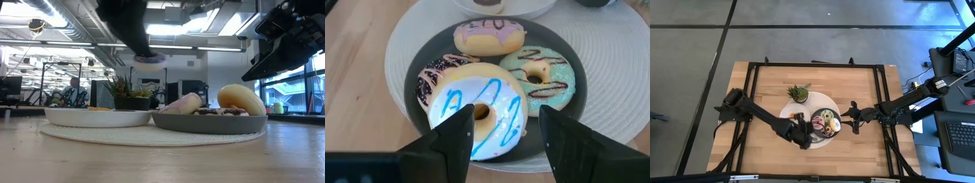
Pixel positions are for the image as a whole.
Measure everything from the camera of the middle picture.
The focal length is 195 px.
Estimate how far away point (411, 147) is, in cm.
6.1
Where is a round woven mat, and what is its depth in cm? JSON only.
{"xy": [634, 67], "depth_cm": 23.3}
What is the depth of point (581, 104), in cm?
18.1
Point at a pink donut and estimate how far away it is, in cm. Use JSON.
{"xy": [489, 37], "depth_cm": 20.2}
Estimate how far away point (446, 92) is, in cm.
15.3
